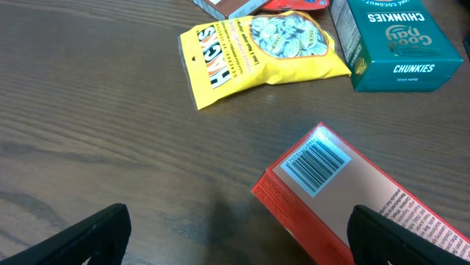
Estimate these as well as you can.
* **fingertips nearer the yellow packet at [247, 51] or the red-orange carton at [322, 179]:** the red-orange carton
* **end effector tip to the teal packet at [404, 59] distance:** 21.2 cm
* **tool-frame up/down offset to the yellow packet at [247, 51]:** 4.0 cm up
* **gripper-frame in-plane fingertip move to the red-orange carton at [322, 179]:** 5.6 cm right / 2.3 cm down
